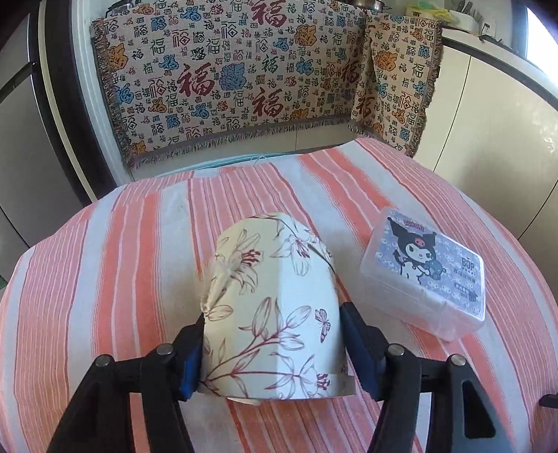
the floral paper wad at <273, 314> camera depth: 75 millimetres
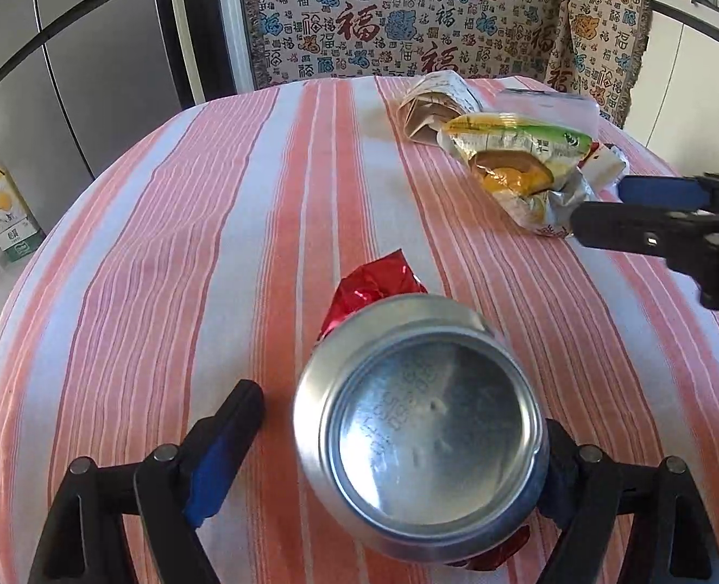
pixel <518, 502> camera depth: 60 millimetres
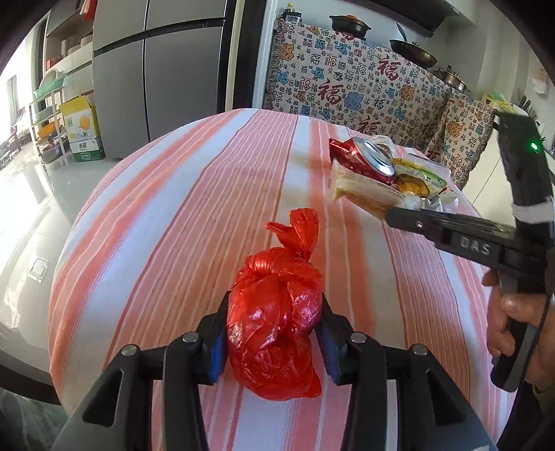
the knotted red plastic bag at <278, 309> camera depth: 86 millimetres
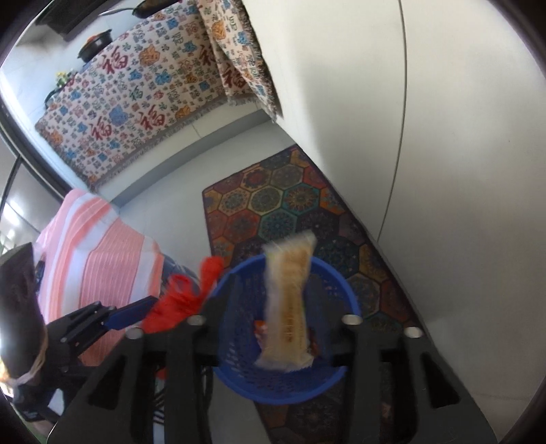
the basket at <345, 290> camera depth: 290 millimetres
